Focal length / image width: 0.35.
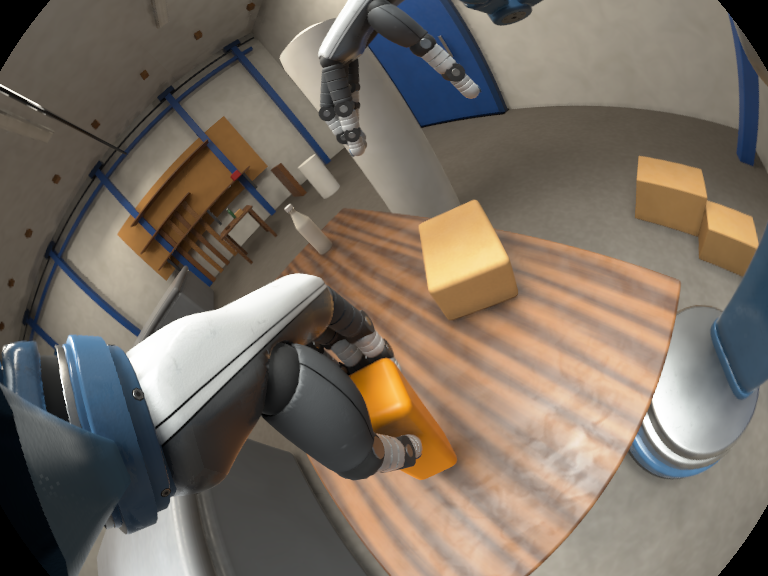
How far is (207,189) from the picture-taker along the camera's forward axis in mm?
4983

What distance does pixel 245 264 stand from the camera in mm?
4631

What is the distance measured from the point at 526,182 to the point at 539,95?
1949 mm

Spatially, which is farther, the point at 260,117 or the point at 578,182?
the point at 260,117

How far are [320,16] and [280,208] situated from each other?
4.540 meters

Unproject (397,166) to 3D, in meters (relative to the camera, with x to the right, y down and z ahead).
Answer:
(0.079, -0.709, 1.441)

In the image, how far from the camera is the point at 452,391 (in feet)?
1.275

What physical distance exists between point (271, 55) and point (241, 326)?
824.3cm

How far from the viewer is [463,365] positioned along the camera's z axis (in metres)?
0.407

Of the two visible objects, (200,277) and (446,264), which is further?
(200,277)

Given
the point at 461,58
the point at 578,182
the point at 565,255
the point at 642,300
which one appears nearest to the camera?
the point at 642,300

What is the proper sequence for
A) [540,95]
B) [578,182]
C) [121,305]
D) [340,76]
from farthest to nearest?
[121,305] → [540,95] → [578,182] → [340,76]

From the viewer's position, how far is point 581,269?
377mm

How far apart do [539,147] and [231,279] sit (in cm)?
532.1

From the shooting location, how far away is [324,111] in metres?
0.284

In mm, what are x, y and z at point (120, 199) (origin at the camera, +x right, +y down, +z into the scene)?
(-5976, -2007, 3652)

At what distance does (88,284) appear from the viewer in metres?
3.702

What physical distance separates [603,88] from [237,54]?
736.5 centimetres

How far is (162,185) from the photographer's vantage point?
4.029 metres

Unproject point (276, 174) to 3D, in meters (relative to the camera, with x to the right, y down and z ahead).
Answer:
(-2.459, -2.597, 5.363)

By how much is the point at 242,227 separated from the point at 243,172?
149.2 centimetres

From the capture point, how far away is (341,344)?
9.31 inches
